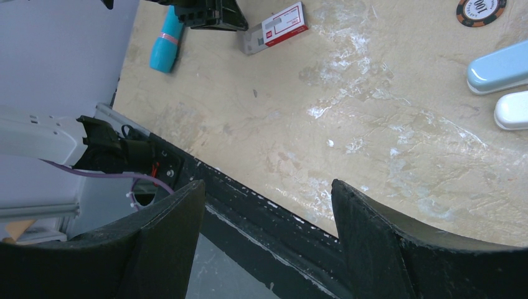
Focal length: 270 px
Question: how far the box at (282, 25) from gripper fingers
A rough figure will do.
Answer: 317mm

Question: Which way must you shift to be aligned with the pale blue stapler at (497, 71): left or right?
Answer: right

Question: Ignoring left-right and up-down, how far ahead of the fingers along the gripper's axis is the pale blue stapler at (497, 71)? A rough figure will do.
Answer: 125mm

